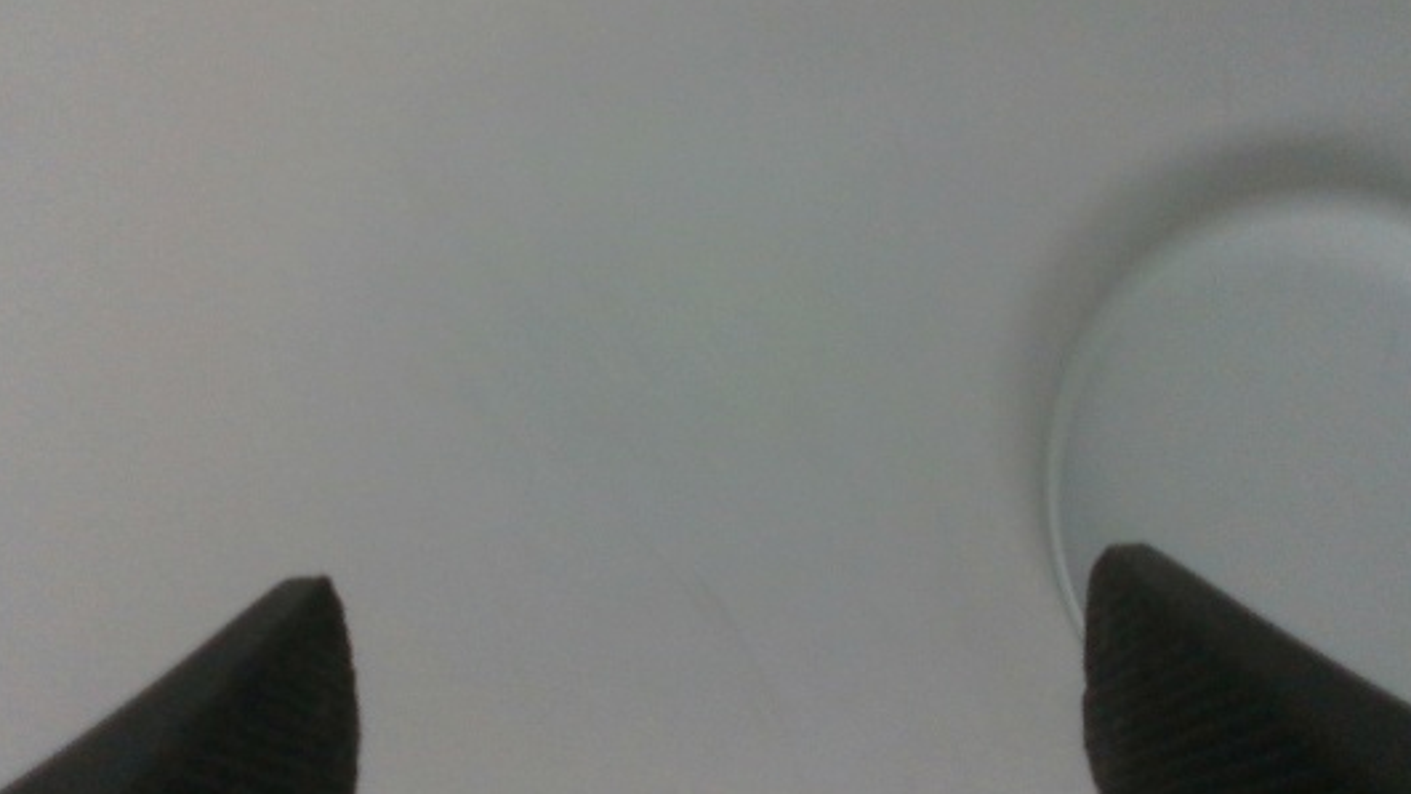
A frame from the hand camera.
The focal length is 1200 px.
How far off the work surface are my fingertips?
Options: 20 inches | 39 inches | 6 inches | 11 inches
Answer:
11 inches
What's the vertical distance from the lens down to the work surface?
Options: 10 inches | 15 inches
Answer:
15 inches
